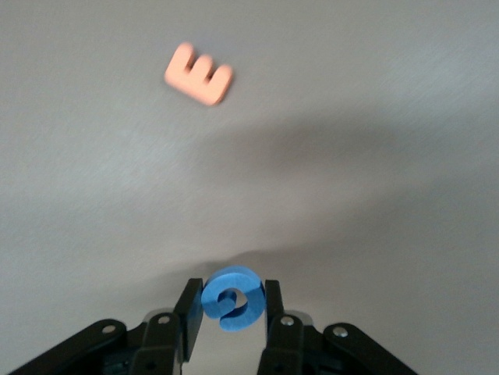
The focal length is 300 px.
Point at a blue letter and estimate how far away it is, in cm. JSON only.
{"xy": [231, 298], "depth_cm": 15.6}
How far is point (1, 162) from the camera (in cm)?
16.9
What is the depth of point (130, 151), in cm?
16.7
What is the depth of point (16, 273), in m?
0.179
